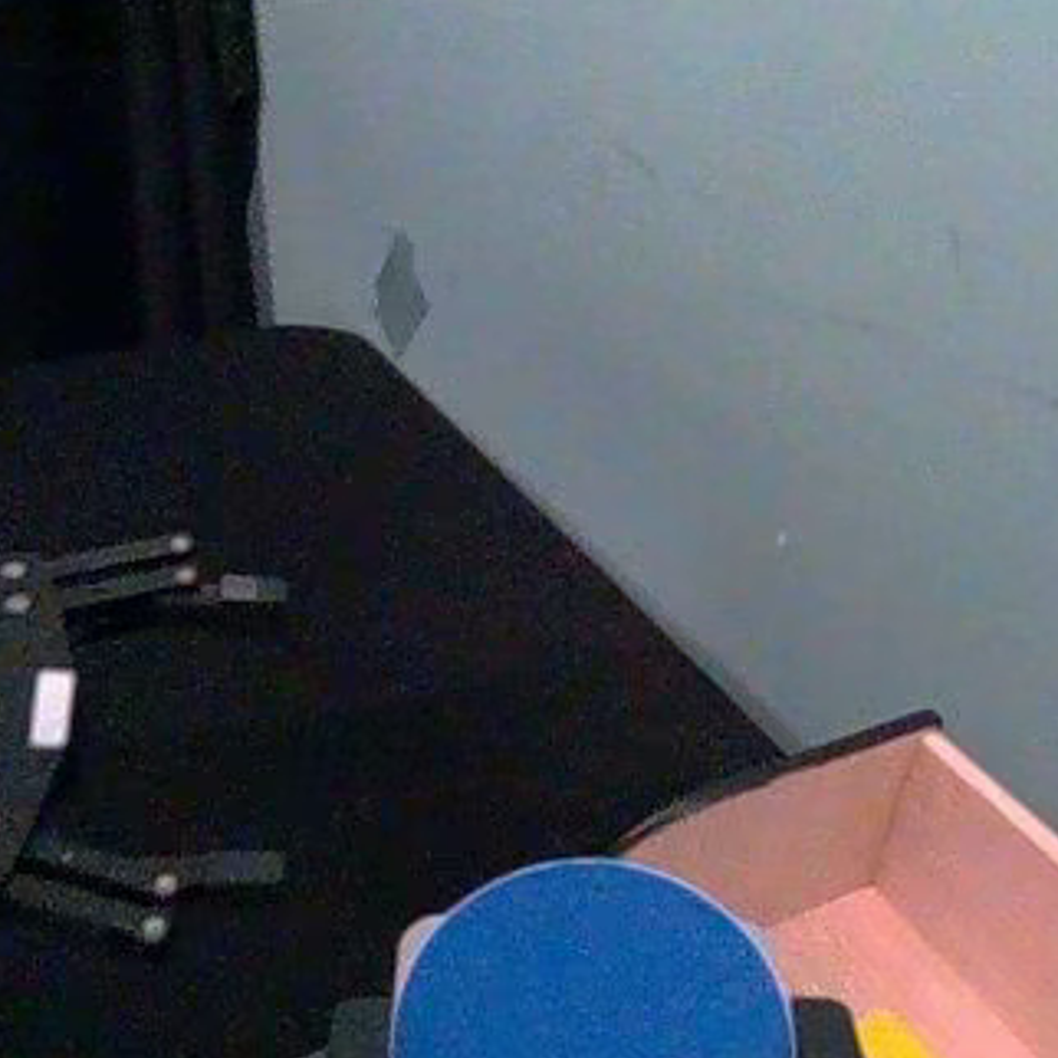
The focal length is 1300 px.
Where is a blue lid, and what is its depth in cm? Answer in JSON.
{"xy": [593, 1026], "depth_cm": 14.8}
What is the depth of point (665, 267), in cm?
51.5
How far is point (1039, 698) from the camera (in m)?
0.403
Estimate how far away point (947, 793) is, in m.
0.312
